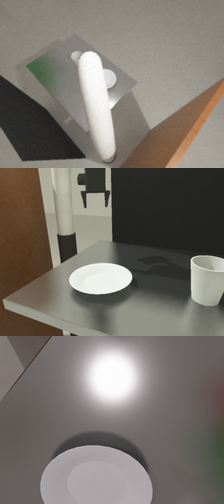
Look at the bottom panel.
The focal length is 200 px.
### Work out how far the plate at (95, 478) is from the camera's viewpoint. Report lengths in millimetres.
307

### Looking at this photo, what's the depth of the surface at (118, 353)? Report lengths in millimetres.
239

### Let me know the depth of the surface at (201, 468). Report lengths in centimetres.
29.9

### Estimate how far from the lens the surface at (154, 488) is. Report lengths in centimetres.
31.6

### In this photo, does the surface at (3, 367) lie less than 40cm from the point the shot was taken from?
no

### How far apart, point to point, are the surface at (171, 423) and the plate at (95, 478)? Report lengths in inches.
5.5

